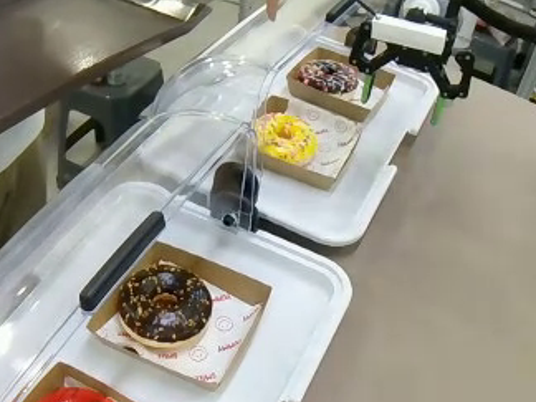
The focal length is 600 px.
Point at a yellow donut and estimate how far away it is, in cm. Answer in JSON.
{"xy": [288, 138], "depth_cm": 78.0}
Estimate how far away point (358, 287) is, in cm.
67.7
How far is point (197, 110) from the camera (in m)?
0.549
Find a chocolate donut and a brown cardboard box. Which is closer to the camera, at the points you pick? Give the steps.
Chocolate donut: pixel (166, 303), depth: about 57.1 cm
Brown cardboard box: pixel (339, 105), depth: about 85.6 cm
Comparison: 57.1 < 85.6
Closer to the camera: chocolate donut
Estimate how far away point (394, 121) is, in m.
0.882
